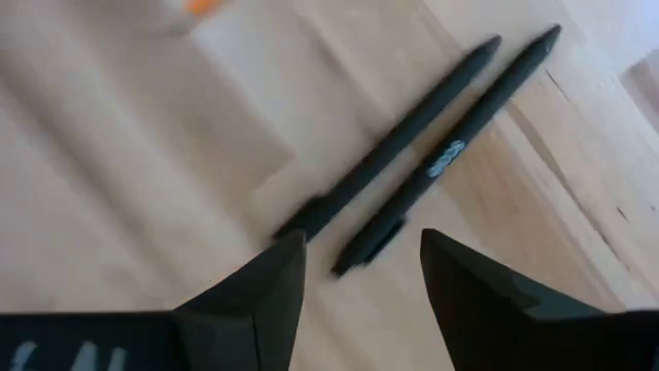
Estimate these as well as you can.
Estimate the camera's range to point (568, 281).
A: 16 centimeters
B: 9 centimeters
A
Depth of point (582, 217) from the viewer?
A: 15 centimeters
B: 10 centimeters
A
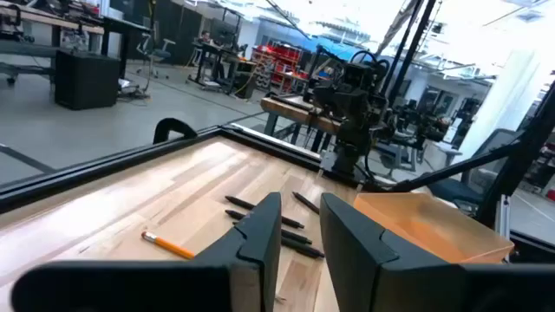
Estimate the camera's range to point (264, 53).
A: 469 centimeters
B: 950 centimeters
A
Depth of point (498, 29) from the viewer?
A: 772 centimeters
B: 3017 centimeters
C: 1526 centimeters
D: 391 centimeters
D
